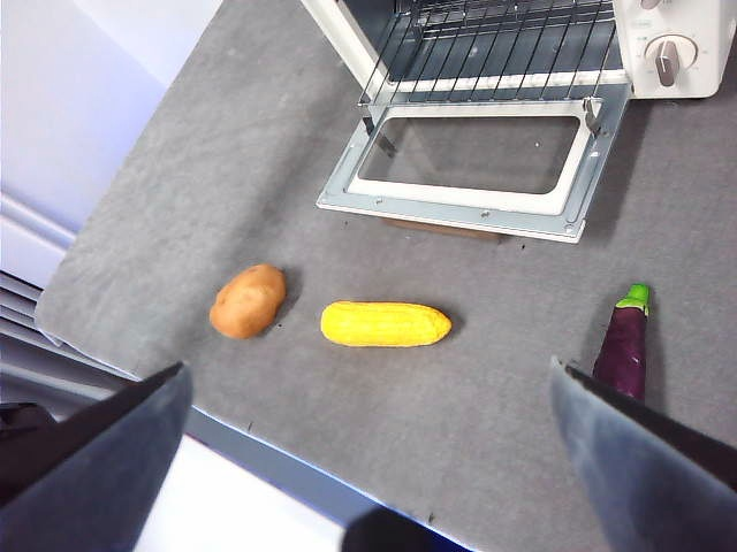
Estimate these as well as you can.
Along the tool axis, the orange-brown rounded vegetable at pixel column 244, row 307 sits beyond the tool tip by 38.9 centimeters.
The forward distance from the fingertips along the approach axis to the yellow corn cob is 32.0 centimeters.
To bring the tool in line with the orange-brown rounded vegetable at pixel column 244, row 307, nudge it left.
The purple eggplant is located 29.0 centimeters from the end effector's fingertips.
